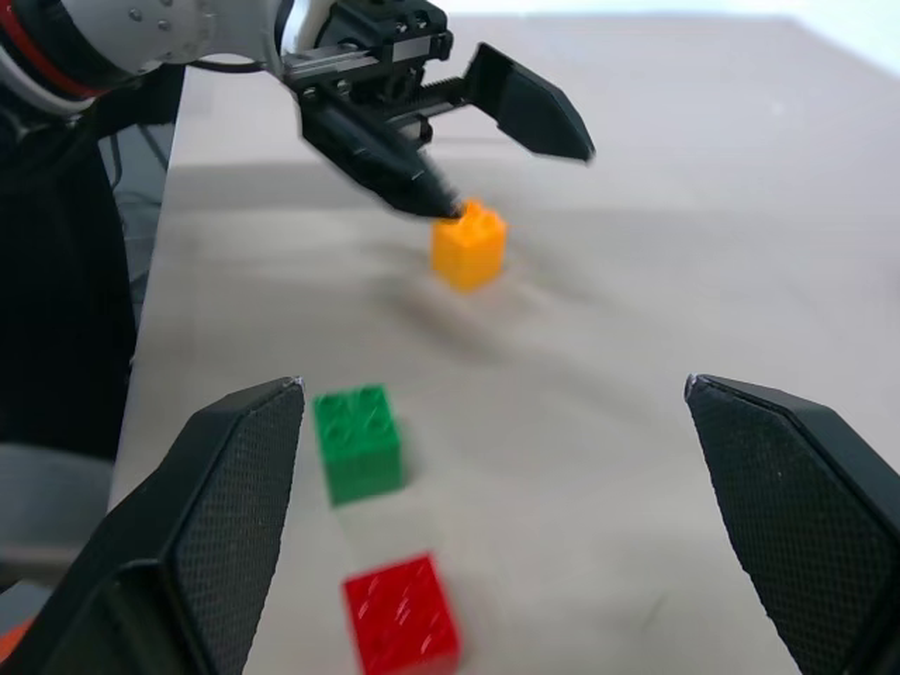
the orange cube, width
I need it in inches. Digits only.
1.6
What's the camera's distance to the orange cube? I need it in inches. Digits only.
11.3
